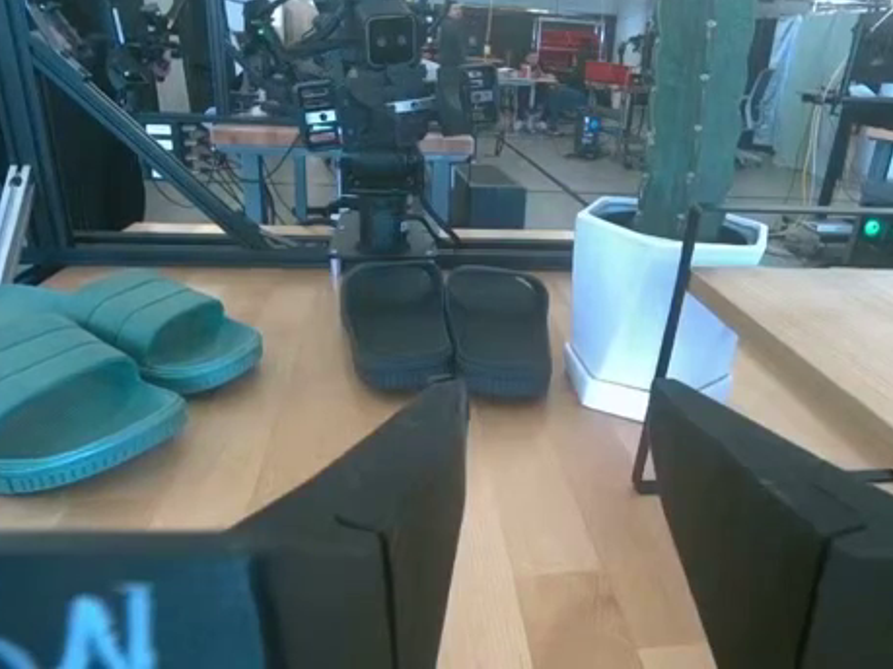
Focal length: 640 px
Q1. How far apart sideways are the gripper tips and the green slide at 18,397, and in what direction? No need to be exact.
A1. 11 inches to the left.

Q2. fingers to the white pot at 627,259 how far
No need to be exact.
A2. Approx. 13 inches.

Q3. Going 10 inches along the direction the fingers point: short of the green slide at 18,397 still? Yes or no?
A3. No.

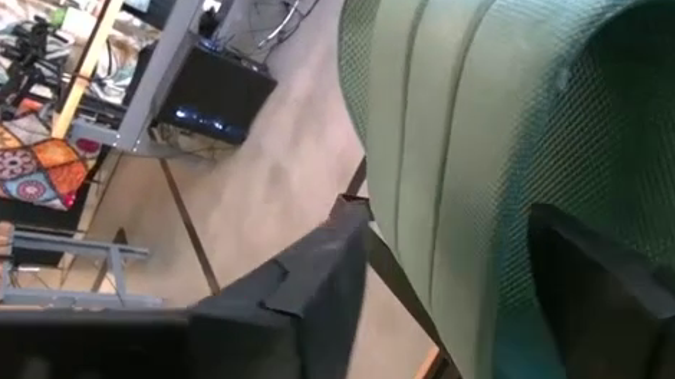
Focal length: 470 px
Q4. fingers to the green slide at 489,128 how far
No need to be exact.
A4. Approx. 1 inch.

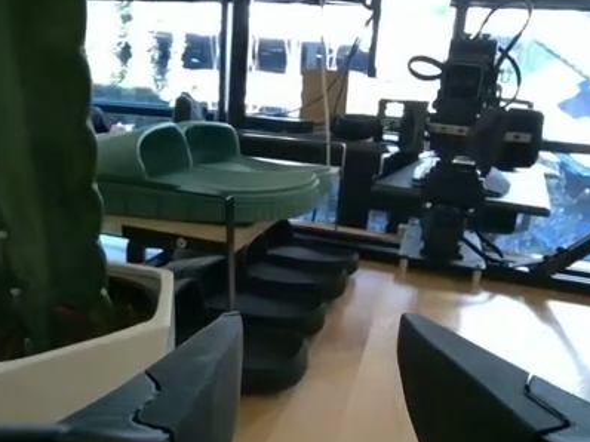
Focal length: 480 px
Q5. fingers to the green slide at 138,189 how far
No need to be exact.
A5. Approx. 11 inches.

